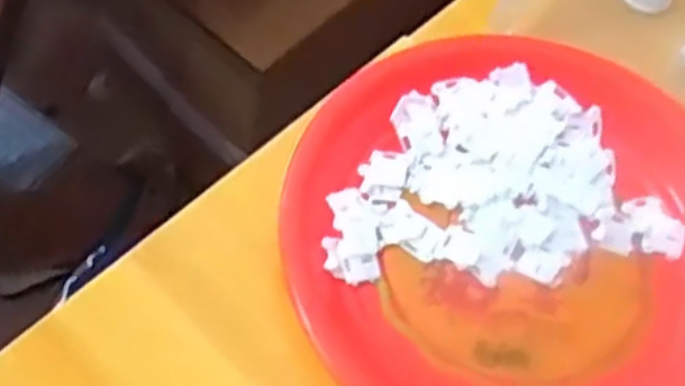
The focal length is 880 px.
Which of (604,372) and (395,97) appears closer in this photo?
(604,372)

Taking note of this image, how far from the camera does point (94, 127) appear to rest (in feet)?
3.33

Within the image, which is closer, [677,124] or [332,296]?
[332,296]

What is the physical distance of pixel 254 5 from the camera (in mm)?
751

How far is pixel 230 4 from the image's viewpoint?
2.425ft

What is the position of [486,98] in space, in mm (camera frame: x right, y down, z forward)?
(75, -49, 472)

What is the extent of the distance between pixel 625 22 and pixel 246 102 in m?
0.33

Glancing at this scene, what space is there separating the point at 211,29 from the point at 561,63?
0.33 meters

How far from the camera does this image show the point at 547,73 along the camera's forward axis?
1.581ft

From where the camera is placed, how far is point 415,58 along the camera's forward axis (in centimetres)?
46.9

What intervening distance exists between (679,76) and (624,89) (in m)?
0.05

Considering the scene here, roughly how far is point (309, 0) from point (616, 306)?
1.448 ft

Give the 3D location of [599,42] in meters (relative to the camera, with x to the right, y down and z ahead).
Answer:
(0.147, -0.087, 0.529)

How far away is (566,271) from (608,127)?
0.09 meters

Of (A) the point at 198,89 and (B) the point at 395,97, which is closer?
(B) the point at 395,97

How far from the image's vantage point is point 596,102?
0.48 m

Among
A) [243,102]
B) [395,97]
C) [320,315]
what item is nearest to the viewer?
[320,315]

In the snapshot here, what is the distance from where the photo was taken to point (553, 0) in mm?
531

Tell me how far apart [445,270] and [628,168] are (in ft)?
0.39

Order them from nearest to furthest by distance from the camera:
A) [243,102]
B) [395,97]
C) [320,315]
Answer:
1. [320,315]
2. [395,97]
3. [243,102]

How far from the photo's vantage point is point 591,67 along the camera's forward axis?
1.586 ft

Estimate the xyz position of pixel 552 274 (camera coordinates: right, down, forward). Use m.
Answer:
(0.101, 0.039, 0.439)

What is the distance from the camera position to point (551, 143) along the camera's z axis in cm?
47.2
